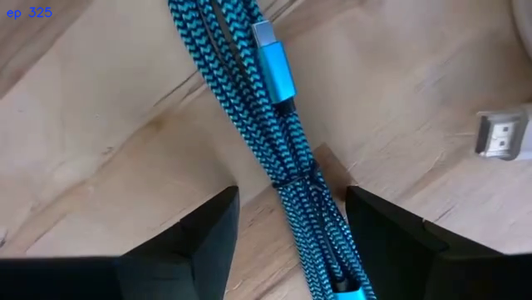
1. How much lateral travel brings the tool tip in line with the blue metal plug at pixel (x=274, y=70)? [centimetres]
1.0 centimetres to the left
